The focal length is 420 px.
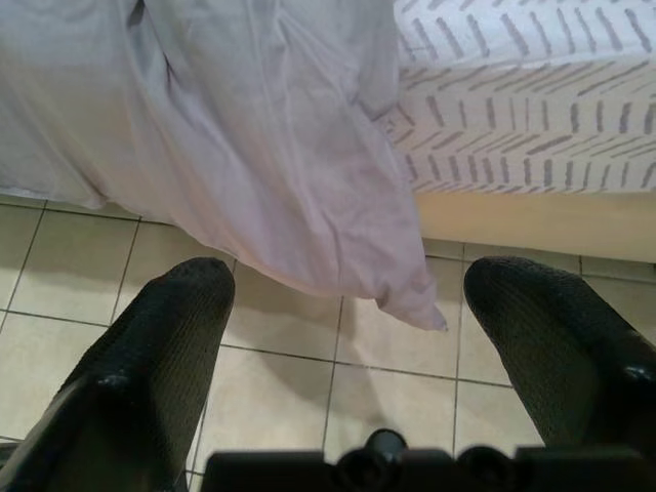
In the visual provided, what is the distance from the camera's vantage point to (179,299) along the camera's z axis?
7.6cm

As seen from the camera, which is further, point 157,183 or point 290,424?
point 290,424

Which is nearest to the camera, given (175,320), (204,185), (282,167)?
(175,320)

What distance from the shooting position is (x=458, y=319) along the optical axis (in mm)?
645

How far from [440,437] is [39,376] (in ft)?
2.09

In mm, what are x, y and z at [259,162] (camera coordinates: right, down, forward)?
(-43, -50, 258)

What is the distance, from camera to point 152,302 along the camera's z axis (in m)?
0.07

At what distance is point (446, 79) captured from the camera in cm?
28.9

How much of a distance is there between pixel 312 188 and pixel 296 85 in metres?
0.06

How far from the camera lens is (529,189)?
39.6 centimetres

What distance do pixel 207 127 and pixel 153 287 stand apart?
0.22 m

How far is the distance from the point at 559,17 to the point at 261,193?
8.77 inches

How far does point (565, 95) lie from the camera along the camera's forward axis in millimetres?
290

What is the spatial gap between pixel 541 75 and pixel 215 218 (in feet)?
0.81

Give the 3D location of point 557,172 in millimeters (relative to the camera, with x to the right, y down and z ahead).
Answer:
(202, -62, 367)

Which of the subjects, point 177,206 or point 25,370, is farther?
point 25,370

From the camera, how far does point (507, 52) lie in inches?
10.72

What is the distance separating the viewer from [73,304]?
27.42 inches

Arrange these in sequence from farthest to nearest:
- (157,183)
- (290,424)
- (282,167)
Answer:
(290,424) → (157,183) → (282,167)

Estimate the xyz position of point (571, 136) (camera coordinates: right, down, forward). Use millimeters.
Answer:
(190, -83, 324)

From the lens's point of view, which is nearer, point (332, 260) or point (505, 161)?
point (332, 260)

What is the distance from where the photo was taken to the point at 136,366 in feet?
0.20

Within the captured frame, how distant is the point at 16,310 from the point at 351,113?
0.73 m
